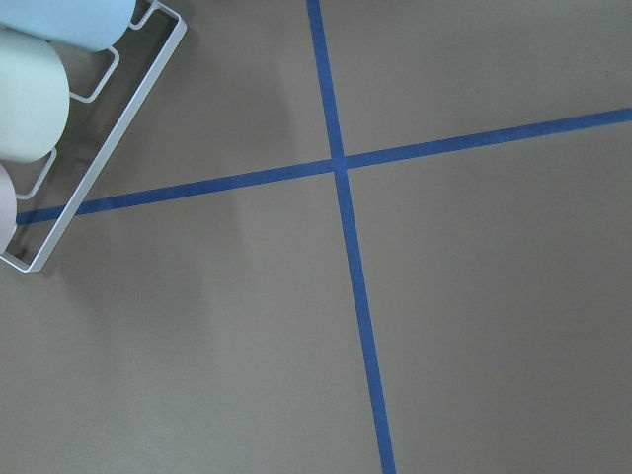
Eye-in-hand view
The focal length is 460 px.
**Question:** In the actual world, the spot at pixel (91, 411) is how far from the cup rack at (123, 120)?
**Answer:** Roughly 0.226 m in a straight line.

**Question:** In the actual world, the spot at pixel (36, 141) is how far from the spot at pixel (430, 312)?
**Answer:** Roughly 0.279 m in a straight line.

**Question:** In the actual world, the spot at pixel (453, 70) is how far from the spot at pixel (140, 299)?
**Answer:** Roughly 0.294 m in a straight line.

